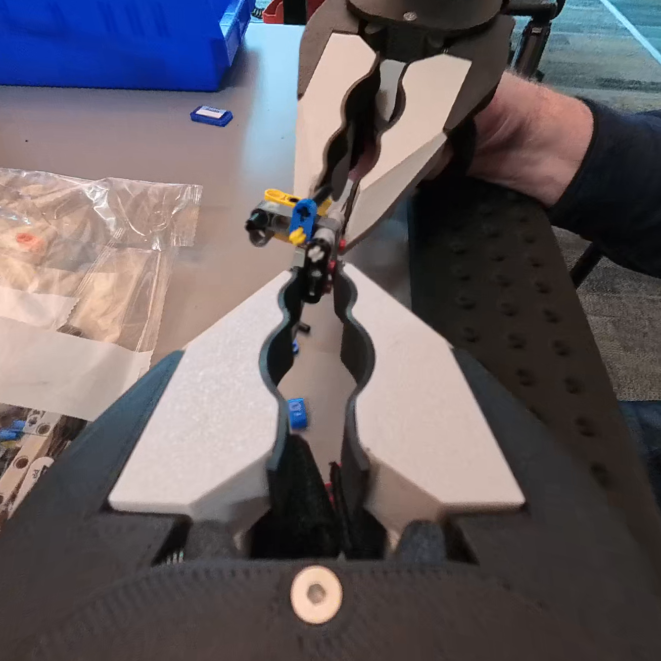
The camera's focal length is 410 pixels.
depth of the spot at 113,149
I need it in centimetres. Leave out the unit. 34.4
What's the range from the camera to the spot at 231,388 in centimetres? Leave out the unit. 8.4
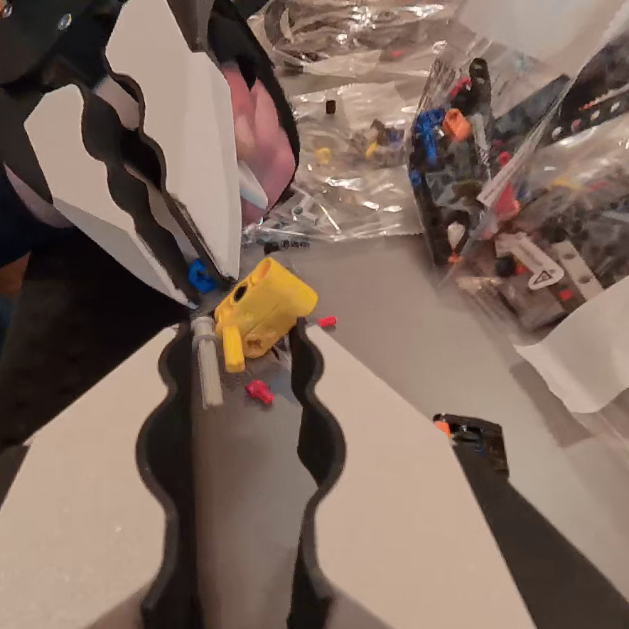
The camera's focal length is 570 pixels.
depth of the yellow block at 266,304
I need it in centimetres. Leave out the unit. 14.3
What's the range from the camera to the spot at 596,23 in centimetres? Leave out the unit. 25.7
